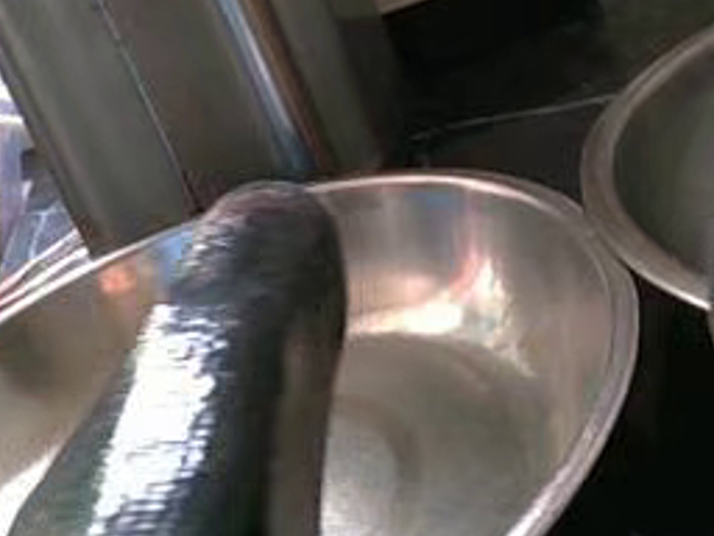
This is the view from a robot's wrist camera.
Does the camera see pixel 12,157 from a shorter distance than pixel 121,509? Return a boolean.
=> false
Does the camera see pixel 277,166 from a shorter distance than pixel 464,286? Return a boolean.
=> false
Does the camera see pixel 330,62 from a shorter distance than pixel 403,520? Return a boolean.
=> false
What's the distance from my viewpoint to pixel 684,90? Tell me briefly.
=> About 26.4 centimetres from the camera.
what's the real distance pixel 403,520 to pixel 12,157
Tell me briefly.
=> I get 37.5 centimetres.
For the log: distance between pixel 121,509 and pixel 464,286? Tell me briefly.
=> Somewhere around 18.3 centimetres.
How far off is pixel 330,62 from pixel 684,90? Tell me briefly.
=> I get 11.9 centimetres.
